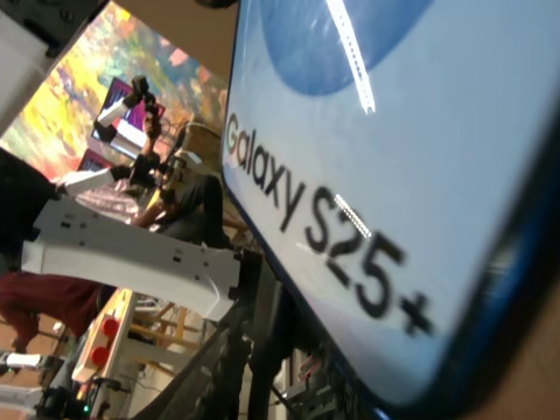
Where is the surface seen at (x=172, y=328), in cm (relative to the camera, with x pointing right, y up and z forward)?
(-75.5, -82.9, 265.2)

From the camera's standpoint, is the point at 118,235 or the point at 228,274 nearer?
the point at 118,235

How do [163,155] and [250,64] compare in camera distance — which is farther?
[163,155]

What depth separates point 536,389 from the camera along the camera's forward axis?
28.4 centimetres

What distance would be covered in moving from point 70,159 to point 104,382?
1839mm

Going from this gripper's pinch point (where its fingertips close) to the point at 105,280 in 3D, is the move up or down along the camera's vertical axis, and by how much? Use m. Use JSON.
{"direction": "down", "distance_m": 0.033}

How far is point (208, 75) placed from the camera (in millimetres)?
2325

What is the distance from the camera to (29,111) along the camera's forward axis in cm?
240.4

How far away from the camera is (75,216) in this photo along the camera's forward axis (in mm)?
354

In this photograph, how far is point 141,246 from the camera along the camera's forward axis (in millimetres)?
372

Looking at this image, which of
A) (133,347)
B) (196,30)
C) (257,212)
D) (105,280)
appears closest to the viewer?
(257,212)

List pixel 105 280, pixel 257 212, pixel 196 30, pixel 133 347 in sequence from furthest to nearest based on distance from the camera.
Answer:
pixel 133 347
pixel 196 30
pixel 105 280
pixel 257 212

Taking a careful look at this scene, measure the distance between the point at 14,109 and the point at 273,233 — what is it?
0.850ft

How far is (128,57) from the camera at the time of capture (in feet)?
7.351

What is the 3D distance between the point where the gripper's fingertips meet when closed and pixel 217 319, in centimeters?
32.0

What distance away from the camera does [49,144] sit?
253.3cm

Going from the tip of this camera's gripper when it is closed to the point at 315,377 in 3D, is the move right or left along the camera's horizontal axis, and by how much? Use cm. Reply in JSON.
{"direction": "right", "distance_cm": 4.1}

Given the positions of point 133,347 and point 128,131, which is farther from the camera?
point 128,131

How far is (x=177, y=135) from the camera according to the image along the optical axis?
2.354m

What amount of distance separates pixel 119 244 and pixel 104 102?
2.357 m

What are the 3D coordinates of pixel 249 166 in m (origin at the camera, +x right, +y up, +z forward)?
(-0.006, 0.008, 0.074)

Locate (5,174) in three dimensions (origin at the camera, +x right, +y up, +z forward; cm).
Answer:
(-24.3, 3.2, 33.3)

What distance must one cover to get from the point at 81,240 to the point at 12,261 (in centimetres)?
5.6

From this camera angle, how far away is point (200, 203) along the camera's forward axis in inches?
63.56

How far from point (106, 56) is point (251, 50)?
2.543m

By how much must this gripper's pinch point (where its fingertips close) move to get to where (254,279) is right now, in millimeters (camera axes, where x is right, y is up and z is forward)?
(-27, -40, 316)

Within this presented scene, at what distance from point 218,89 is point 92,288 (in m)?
1.431
